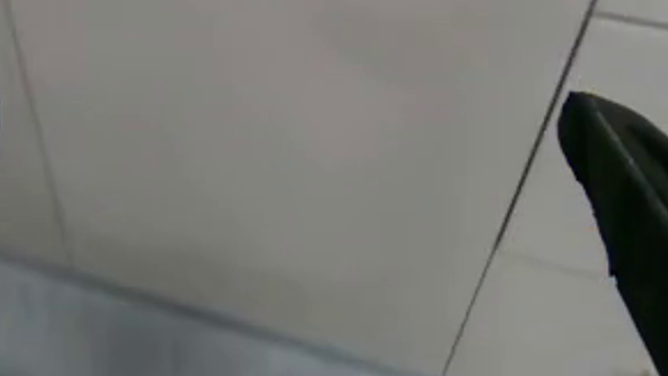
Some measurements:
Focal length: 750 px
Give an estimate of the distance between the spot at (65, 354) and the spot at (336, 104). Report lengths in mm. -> ~492 millimeters
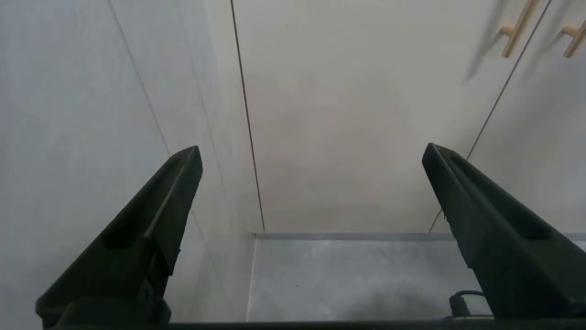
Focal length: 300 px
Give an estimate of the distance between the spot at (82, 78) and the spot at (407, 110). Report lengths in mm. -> ~435 millimeters
